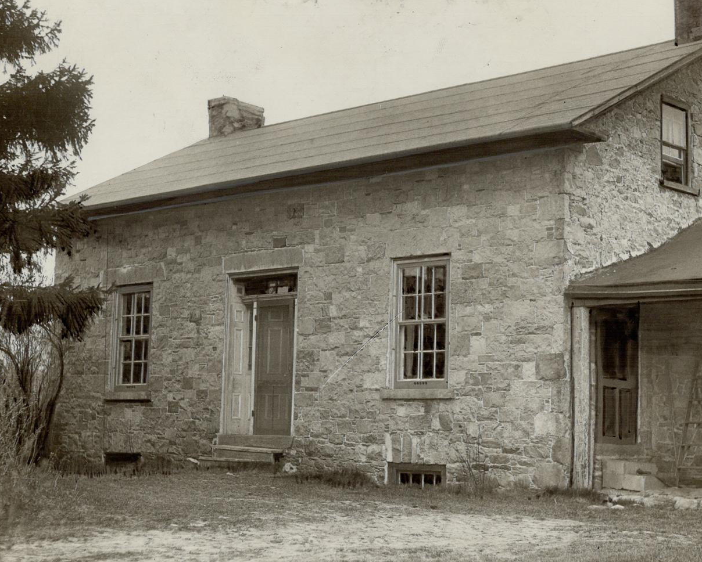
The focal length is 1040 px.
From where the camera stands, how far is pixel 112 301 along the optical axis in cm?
1670

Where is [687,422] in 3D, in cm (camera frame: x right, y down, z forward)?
(414, 175, 1279)

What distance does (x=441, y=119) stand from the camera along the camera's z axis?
44.7ft

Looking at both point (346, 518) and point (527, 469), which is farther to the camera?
point (527, 469)

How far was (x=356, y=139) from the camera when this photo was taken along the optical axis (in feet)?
47.1

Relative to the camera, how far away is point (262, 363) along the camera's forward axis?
1495 centimetres

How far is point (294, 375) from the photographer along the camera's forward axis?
14.0m

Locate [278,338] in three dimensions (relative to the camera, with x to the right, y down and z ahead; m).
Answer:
(-1.02, 0.81, 14.75)

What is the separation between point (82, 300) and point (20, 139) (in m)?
2.05

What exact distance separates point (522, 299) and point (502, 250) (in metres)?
0.65

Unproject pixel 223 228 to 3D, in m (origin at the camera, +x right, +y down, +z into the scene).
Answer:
(-1.85, -0.76, 15.09)

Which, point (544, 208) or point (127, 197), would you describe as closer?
point (544, 208)

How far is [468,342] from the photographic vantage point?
12270 millimetres

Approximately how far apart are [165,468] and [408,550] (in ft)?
23.4

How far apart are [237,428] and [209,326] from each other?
153 cm

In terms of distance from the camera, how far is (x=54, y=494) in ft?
32.3

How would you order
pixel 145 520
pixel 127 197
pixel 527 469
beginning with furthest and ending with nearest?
pixel 127 197 > pixel 527 469 > pixel 145 520

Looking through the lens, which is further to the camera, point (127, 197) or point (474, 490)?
point (127, 197)

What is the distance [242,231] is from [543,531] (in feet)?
24.2

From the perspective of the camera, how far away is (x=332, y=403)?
1343 cm

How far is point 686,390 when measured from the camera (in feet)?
44.1

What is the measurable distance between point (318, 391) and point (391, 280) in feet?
5.97

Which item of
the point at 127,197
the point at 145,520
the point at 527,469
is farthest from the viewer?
the point at 127,197
